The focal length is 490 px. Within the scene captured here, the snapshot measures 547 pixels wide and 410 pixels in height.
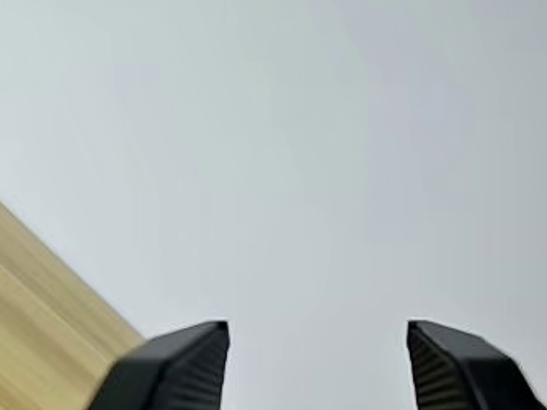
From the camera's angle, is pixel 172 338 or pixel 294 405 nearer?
pixel 172 338

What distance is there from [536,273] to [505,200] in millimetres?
139

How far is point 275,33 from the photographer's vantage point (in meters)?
0.651

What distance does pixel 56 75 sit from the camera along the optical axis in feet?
1.964

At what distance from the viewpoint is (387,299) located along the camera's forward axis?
0.729m

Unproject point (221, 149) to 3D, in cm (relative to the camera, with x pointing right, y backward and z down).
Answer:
(-6.7, -65.3, -6.8)

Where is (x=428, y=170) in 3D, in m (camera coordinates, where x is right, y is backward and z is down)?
(0.219, -0.722, -0.046)

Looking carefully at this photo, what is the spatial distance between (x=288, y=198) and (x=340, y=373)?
0.279 meters

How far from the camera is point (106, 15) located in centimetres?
60.3

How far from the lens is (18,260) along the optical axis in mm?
554

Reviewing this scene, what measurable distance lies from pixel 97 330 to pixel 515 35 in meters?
0.678

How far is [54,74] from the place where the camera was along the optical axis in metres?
0.599

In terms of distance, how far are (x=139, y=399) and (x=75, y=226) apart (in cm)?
60.6

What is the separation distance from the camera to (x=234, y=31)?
25.13 inches

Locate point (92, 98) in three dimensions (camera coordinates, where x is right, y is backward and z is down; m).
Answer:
(-0.212, -0.611, -0.121)

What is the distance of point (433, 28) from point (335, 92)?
0.155 meters

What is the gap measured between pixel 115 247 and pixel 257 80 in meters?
0.275

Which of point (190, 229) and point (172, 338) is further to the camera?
point (190, 229)

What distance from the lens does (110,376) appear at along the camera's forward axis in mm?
68

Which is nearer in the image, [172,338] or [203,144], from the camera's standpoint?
[172,338]

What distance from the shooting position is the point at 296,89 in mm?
665
